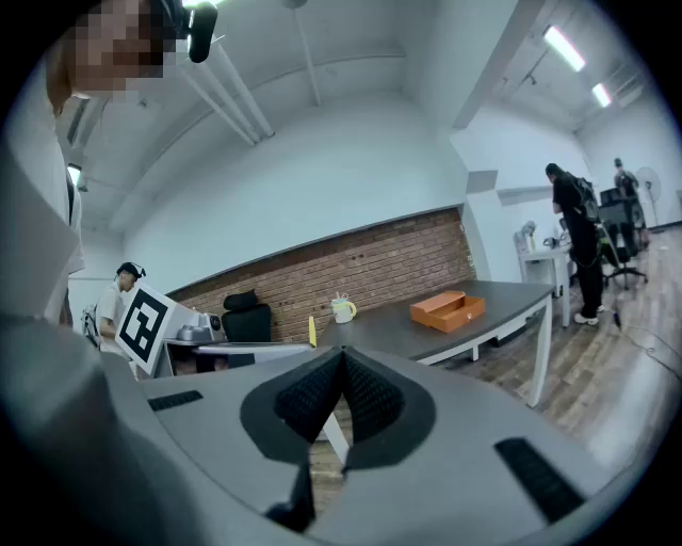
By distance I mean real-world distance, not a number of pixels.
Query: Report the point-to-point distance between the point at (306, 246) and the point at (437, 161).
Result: About 1.54 m.
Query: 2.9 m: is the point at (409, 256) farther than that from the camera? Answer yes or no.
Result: No.
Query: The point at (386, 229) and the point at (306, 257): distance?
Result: About 0.78 m.
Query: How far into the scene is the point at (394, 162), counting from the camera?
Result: About 1.30 m.
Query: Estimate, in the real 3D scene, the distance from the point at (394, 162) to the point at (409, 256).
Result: About 0.89 m.
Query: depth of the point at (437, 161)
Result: About 1.27 m.
